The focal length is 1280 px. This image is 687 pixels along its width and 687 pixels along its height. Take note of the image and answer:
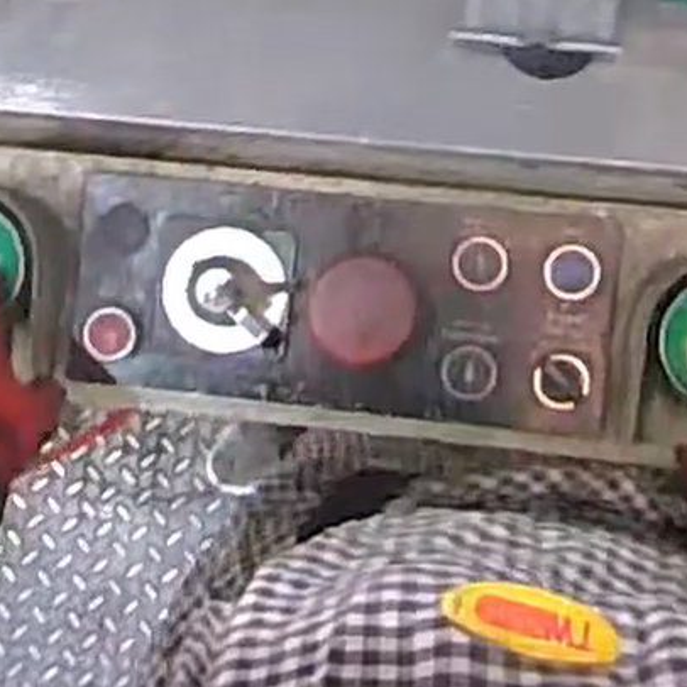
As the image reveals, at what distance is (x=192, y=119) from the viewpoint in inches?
26.70

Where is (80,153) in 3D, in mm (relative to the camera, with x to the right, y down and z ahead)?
(-146, -106, 704)

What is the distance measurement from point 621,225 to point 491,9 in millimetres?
149

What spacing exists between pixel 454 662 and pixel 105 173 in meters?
0.449

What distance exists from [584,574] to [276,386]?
30.8cm

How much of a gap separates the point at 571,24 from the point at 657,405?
20.5 cm

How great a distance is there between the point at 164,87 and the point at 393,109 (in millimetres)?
123

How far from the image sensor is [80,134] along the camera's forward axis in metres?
0.692

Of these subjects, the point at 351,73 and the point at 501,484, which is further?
the point at 351,73

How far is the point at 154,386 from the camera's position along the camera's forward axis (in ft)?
2.315

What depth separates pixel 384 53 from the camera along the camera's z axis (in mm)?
672

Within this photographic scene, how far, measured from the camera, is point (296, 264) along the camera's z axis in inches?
27.70

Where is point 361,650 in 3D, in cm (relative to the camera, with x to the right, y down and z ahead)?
(0.4, 7.8, 33.1)

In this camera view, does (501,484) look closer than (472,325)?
Yes

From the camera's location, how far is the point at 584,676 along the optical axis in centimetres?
32.9

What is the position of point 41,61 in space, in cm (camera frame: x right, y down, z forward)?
(-16.1, -15.0, 67.0)

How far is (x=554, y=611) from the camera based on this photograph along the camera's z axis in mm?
344

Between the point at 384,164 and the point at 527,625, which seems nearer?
the point at 527,625

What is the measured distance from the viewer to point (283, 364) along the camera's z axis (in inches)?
27.72

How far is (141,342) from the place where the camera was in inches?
27.57

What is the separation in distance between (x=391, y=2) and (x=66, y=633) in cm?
45.1

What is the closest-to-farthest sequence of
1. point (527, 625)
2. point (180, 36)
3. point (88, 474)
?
point (527, 625), point (180, 36), point (88, 474)

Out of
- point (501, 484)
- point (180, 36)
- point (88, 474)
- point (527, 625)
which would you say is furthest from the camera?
point (88, 474)
